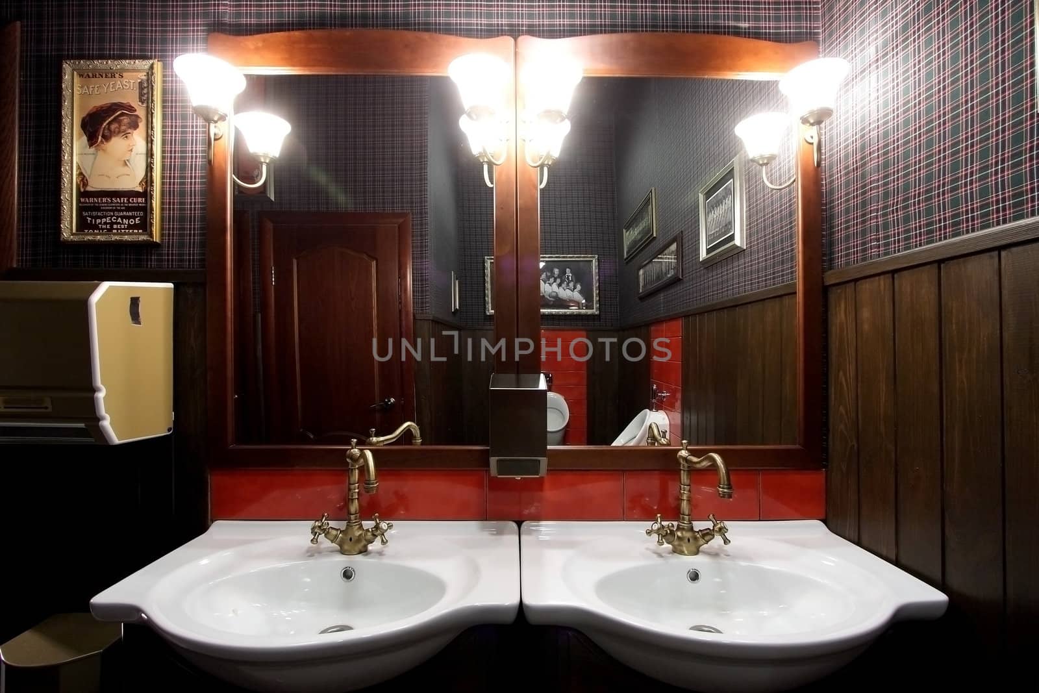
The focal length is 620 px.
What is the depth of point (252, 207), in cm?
132.4
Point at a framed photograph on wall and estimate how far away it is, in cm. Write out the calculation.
Position in the image: (112, 150)
Edge pixels: (109, 241), (112, 60)
Size in the image = √((112 - 109)² + (241 - 60)²) = 181 px
Physical size ≈ 38.6 cm
Distance from the camera = focal length × physical size / size in the image = 620 × 38.6 / 181 = 132.2 cm
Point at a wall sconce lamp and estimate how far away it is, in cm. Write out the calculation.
Position in the image: (219, 103)
Edge pixels: (184, 54), (270, 160)
Size in the image = √((270 - 184)² + (160 - 54)²) = 136 px
Physical size ≈ 27.3 cm
Distance from the camera = focal length × physical size / size in the image = 620 × 27.3 / 136 = 124.5 cm
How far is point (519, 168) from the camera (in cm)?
131.3
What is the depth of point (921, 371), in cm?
103.6
